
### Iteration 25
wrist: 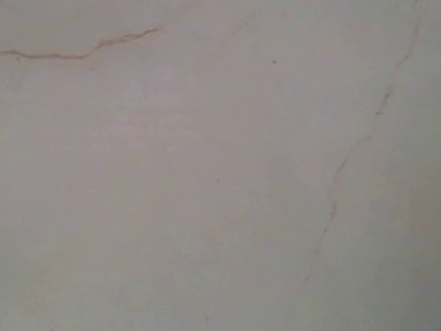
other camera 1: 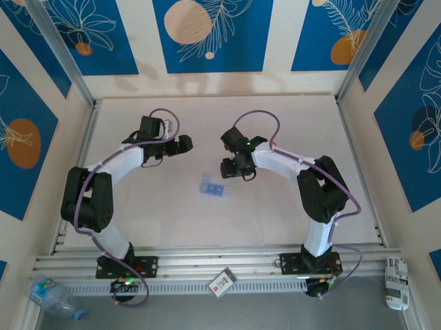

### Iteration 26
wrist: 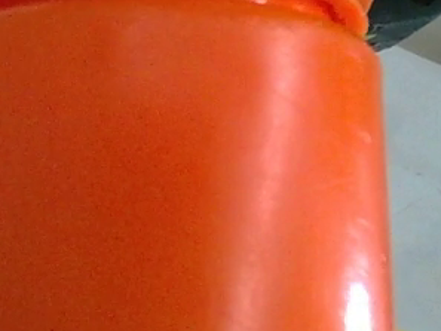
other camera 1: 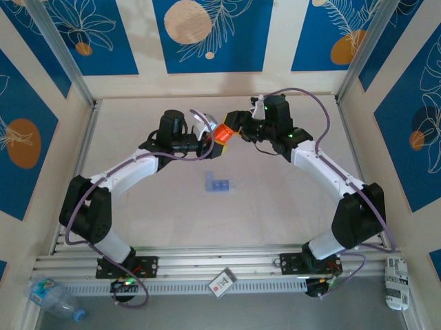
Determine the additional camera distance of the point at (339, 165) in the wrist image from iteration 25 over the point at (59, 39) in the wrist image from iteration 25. The distance from the camera to the point at (339, 165) in the wrist image from iteration 25 minus the distance to the point at (59, 39) in the wrist image from iteration 25 comes out to 75 millimeters.
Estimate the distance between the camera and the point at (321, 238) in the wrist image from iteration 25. The z-distance from the camera to the point at (321, 238) in the wrist image from iteration 25 is 250 millimeters.
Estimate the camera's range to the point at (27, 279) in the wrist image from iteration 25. Along the camera's viewing axis, the point at (27, 279) in the wrist image from iteration 25 is 175 millimeters out.
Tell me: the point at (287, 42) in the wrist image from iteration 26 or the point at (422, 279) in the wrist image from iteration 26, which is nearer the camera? In the depth comparison of the point at (287, 42) in the wrist image from iteration 26 and the point at (422, 279) in the wrist image from iteration 26, the closer one is the point at (287, 42) in the wrist image from iteration 26.
